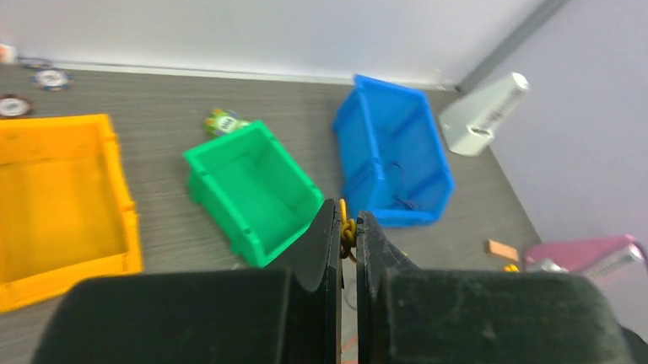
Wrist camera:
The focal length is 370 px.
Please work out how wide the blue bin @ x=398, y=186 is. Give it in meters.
0.175 m
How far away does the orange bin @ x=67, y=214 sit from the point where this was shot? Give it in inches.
16.3 in
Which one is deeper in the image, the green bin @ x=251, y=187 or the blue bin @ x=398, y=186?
the blue bin
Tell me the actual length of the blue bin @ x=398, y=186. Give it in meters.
0.254 m
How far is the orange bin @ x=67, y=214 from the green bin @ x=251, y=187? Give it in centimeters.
22.0 cm
